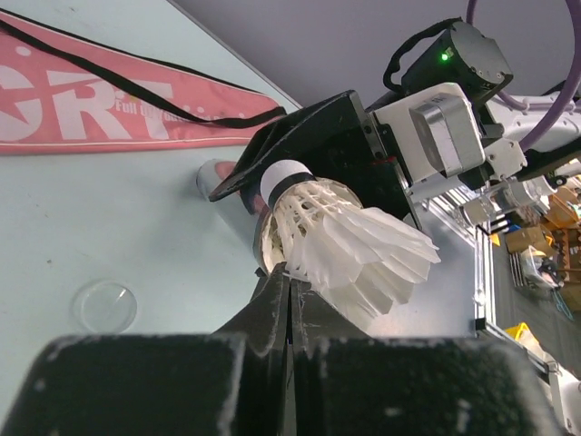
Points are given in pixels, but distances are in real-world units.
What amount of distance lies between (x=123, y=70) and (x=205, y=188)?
223mm

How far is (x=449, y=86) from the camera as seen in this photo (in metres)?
0.203

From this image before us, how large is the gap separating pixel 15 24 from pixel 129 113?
175 mm

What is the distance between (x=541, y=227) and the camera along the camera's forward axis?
309.1 centimetres

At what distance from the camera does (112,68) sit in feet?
1.745

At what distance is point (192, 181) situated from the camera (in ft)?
1.815

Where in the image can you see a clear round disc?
(104, 306)

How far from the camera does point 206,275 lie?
51.0 cm

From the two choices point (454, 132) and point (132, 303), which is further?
point (132, 303)

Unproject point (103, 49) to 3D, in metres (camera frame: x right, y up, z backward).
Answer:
(-0.292, 0.263, -0.540)

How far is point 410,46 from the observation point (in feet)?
0.991

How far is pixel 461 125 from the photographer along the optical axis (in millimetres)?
191

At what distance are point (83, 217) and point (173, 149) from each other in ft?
0.565

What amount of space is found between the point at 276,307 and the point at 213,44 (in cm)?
73.4

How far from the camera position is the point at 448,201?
39.15 inches

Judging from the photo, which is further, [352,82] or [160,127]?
[352,82]

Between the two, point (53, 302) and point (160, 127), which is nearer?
point (53, 302)

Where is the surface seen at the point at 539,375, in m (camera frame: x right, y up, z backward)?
(0.615, -0.386, -0.877)
